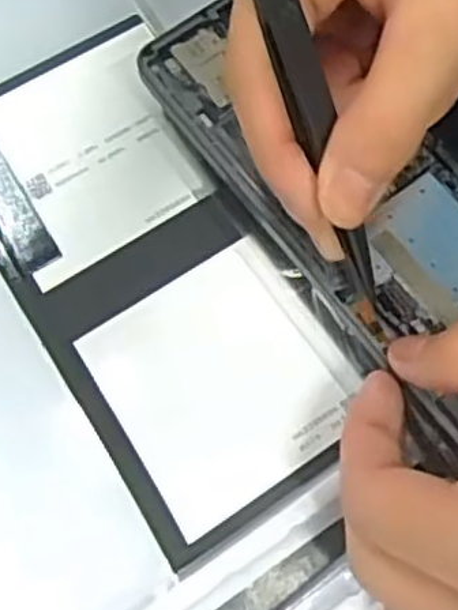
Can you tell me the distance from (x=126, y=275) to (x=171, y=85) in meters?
0.07

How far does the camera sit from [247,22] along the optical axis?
218 mm

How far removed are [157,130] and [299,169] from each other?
0.320 ft

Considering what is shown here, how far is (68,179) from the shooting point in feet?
1.00

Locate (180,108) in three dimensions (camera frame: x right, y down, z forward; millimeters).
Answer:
(-16, -65, 276)

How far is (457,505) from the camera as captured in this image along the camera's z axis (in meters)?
0.20

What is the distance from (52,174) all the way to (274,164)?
0.357 feet

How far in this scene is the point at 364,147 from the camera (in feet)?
0.70

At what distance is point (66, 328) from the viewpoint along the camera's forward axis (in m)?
0.29

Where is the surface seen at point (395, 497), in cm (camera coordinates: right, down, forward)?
(4.0, 4.5, 21.3)

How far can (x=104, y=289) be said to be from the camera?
0.29 m

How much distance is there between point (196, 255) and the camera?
0.30 m

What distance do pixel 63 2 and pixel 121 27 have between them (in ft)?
0.08

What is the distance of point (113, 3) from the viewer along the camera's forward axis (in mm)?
320

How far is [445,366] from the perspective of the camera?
0.23 meters

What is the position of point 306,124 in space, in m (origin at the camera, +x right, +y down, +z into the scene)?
(0.020, -0.048, 0.222)
